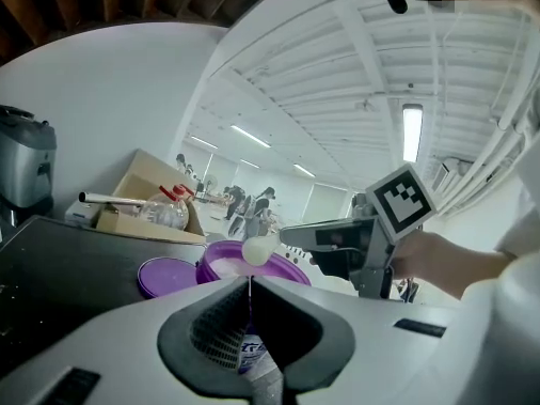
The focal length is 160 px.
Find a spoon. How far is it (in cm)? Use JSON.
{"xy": [258, 250], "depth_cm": 24.8}
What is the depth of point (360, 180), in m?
4.228
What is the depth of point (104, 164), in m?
0.968
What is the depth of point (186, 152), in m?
5.224
